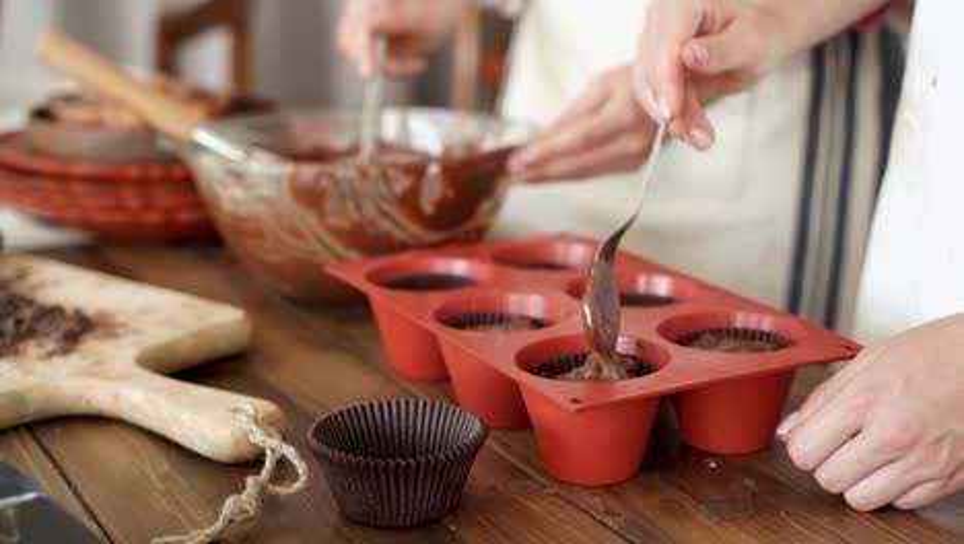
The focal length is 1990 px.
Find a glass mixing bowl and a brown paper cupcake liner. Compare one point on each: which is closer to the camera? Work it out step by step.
Glass mixing bowl: pixel (351, 194), depth ~ 110.6 cm
Brown paper cupcake liner: pixel (396, 458), depth ~ 87.2 cm
Comparison: 87.2 < 110.6
Closer: brown paper cupcake liner
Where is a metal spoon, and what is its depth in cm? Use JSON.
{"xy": [606, 277], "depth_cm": 94.9}
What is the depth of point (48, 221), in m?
1.31
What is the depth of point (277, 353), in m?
1.07
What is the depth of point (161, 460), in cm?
93.4
